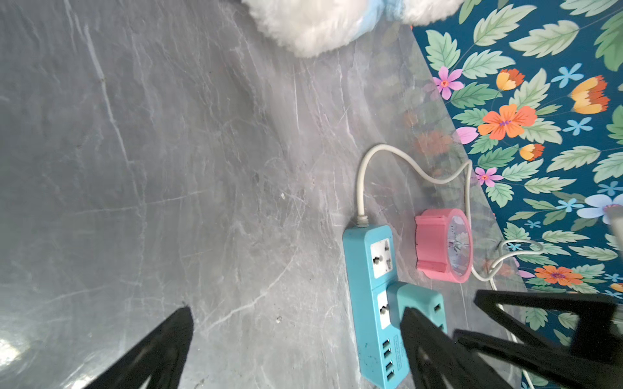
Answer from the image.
**Please compare the point at x=484, y=281 and the point at x=218, y=361 and say which is nearer to the camera. Answer in JSON.**
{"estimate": "point at x=218, y=361"}

**Please compare the point at x=442, y=69 and the point at x=335, y=139 and say which is nearer to the camera. Answer in JSON.**
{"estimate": "point at x=335, y=139"}

**Please compare the point at x=304, y=241 and the point at x=250, y=238 and say which is nearer to the camera. Answer in JSON.**
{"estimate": "point at x=250, y=238"}

**What depth does the camera see the point at x=437, y=114 at (inches)? Answer in JSON.**
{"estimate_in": 16.4}

